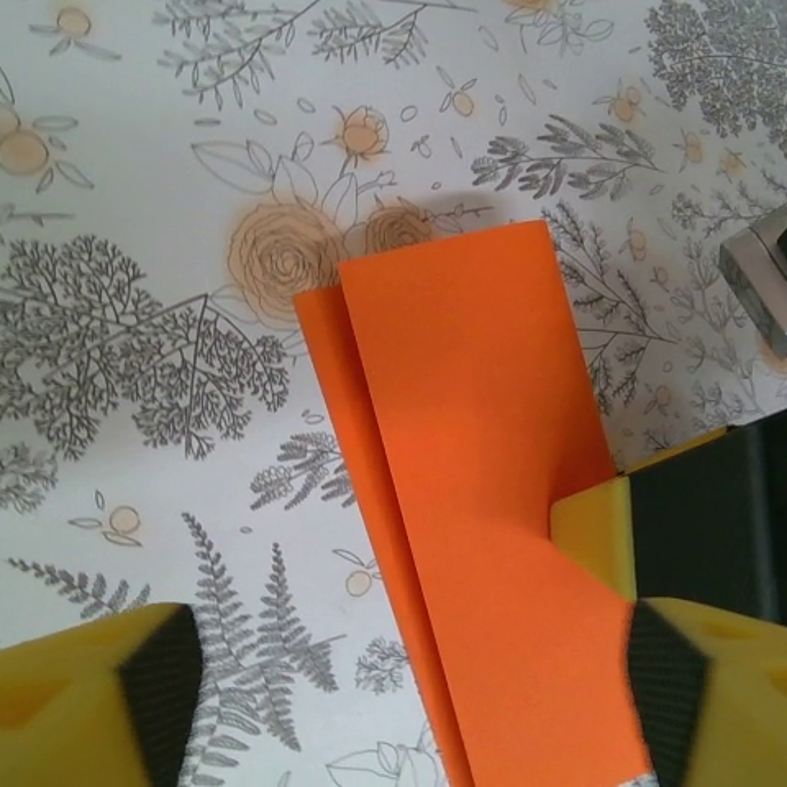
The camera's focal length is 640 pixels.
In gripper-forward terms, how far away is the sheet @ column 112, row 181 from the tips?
119 millimeters
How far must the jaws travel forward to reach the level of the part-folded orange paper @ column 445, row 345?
123 millimeters
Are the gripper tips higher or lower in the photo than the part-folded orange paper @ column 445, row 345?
lower
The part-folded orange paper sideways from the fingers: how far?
12 millimeters right
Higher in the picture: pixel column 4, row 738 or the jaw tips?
the jaw tips
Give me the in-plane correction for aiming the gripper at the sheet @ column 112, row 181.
84 millimeters left; 48 millimeters up
